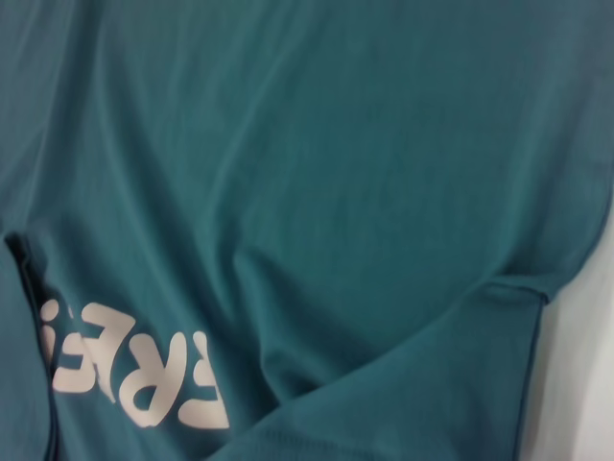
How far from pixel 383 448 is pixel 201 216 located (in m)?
0.15

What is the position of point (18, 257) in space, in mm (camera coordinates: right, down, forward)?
(-191, 16, 382)

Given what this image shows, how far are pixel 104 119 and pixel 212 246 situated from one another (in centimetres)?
13.9

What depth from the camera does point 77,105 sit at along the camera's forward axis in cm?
40.0

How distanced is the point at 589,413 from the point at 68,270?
291mm

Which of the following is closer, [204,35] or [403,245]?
[403,245]

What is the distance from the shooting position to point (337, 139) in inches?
10.82

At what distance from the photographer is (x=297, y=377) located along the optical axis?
0.818 feet

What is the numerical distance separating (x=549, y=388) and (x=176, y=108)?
9.94 inches

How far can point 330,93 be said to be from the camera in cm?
28.4

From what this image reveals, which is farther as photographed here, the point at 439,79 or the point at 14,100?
the point at 14,100

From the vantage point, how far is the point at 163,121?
35.0 cm

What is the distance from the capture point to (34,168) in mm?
413

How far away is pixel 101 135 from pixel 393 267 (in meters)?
0.23

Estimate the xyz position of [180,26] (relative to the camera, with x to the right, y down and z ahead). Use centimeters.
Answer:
(-8.2, -12.8, 36.3)

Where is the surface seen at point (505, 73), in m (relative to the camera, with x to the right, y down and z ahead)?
(0.078, -0.065, 0.238)

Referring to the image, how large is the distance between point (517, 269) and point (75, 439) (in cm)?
25.9

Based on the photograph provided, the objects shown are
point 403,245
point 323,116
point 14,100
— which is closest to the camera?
point 403,245

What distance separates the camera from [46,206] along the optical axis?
385mm

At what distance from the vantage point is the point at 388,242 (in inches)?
9.74

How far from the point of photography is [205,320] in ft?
0.94

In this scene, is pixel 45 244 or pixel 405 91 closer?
pixel 405 91

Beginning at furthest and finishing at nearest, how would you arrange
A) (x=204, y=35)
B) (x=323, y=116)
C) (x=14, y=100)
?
(x=14, y=100), (x=204, y=35), (x=323, y=116)
